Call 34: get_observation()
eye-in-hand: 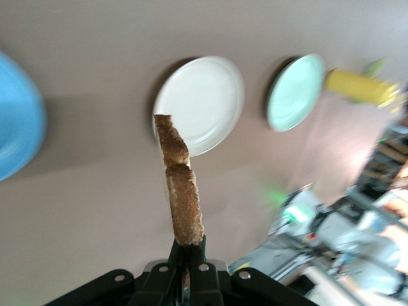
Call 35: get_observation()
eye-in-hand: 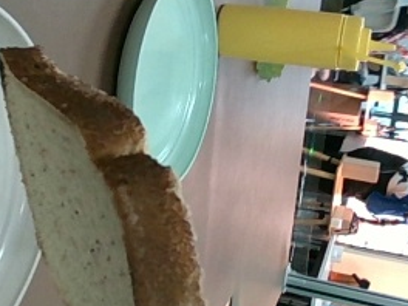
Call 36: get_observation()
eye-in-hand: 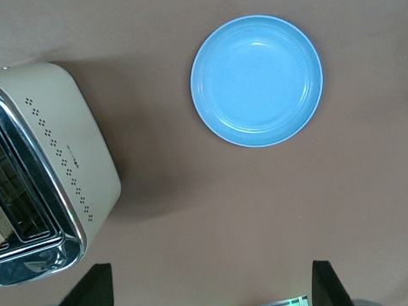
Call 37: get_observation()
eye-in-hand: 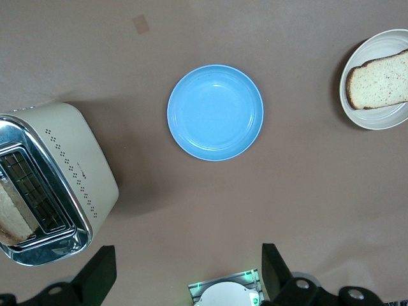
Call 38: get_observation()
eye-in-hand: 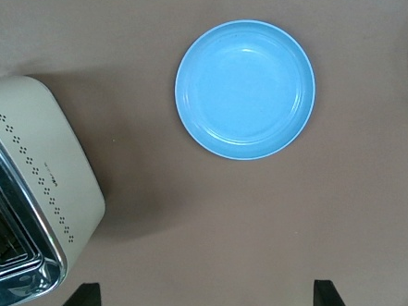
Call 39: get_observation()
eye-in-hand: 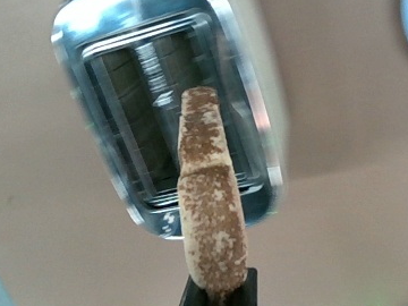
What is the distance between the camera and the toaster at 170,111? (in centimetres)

38.3 centimetres.

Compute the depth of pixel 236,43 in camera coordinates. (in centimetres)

34.7 centimetres.

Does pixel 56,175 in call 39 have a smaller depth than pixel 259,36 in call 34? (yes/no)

No.

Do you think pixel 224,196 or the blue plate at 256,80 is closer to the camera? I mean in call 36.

The blue plate at 256,80.

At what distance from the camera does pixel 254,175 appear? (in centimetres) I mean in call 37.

58.1 centimetres.

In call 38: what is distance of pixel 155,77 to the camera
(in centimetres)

52.4 centimetres.

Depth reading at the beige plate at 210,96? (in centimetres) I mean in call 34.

48.9 centimetres.

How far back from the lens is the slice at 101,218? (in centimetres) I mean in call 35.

15.8 centimetres.

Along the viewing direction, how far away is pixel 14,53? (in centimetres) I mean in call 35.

20.2 centimetres.

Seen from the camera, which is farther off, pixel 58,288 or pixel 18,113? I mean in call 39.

Pixel 58,288.

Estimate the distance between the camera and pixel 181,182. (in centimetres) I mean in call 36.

58.5 centimetres.

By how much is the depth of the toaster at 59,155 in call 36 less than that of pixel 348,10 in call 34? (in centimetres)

22.8 centimetres.

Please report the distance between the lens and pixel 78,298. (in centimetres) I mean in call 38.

13.7 centimetres.

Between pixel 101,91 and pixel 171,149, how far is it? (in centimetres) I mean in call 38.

13.2 centimetres.

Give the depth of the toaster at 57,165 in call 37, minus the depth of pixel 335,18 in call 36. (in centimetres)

-10.9 centimetres.

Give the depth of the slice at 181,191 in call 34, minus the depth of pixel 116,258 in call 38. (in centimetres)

-48.2 centimetres.

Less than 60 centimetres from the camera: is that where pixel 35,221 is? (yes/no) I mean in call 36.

Yes.

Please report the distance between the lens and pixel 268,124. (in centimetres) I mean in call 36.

53.3 centimetres.

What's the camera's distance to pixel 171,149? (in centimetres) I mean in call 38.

55.8 centimetres.

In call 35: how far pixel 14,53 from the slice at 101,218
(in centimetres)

7.7 centimetres.

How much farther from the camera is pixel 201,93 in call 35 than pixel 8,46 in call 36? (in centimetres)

12.9 centimetres.

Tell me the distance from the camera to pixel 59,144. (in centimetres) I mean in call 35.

17.4 centimetres.

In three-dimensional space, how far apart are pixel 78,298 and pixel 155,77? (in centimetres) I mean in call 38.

42.1 centimetres.

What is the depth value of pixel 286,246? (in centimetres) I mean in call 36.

62.4 centimetres.

